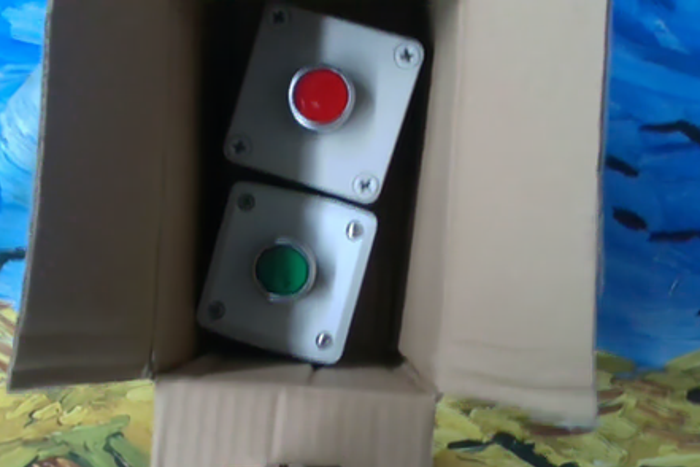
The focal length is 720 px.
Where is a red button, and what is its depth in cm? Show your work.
Location: (321, 92)
Edge pixels: (292, 96), (350, 96)
Size in the image = 350 - 292 = 58 px
Actual size: about 2.4 cm
Depth = focal length * actual size / size in the image = 720 * 2.4 / 58 = 29.8 cm
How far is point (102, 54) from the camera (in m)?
0.24
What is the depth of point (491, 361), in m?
0.24
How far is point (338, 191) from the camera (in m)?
0.32
